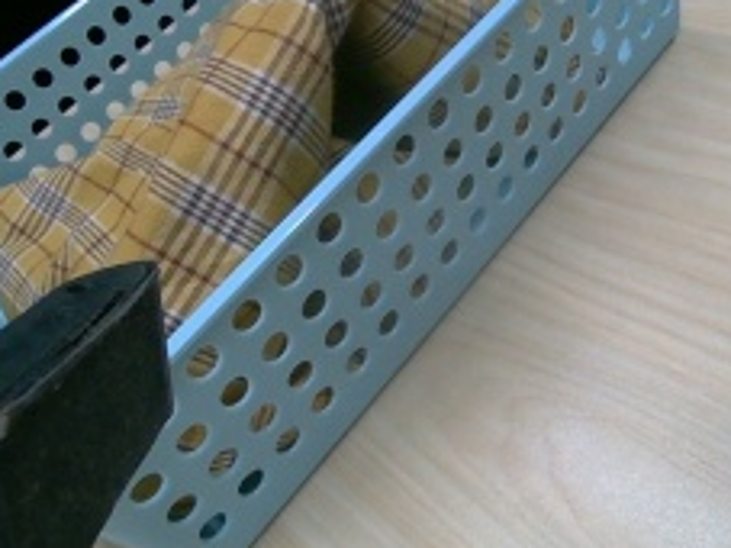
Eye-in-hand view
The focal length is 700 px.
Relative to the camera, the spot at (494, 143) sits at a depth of 217 millimeters.
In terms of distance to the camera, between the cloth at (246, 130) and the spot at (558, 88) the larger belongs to the spot at (558, 88).
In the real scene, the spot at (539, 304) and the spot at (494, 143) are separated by 54 millimeters, point to point.
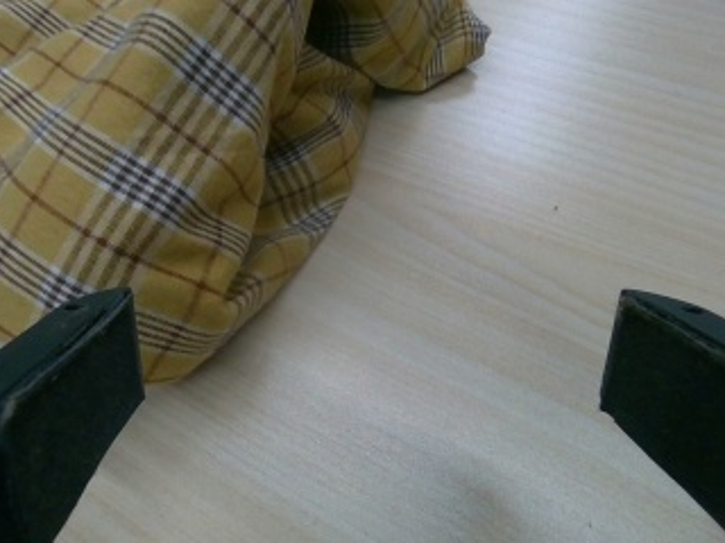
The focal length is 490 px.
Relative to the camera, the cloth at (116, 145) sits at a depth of 107 millimeters.
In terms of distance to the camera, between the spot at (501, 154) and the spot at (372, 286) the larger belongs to the spot at (501, 154).
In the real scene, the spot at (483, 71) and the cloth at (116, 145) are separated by 188 millimeters, point to point.
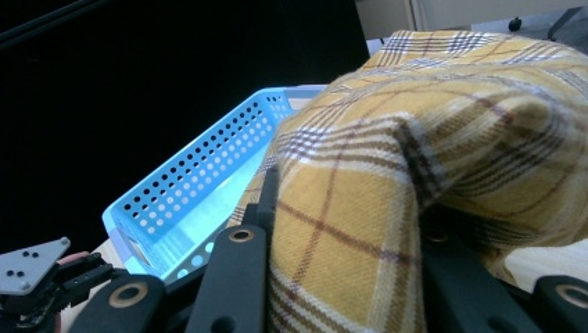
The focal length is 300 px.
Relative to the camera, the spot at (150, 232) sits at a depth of 413 millimeters.
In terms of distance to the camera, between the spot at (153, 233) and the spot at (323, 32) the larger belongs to the spot at (323, 32).
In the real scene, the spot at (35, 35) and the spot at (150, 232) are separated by 886 millimeters, point to point.
